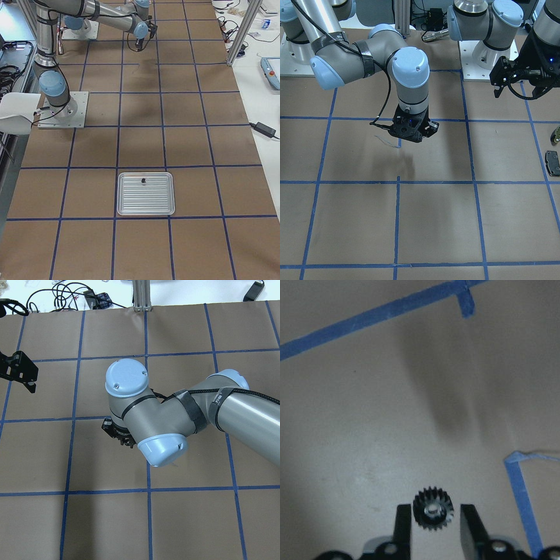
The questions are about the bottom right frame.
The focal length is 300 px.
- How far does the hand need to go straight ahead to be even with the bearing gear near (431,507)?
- 2.1cm
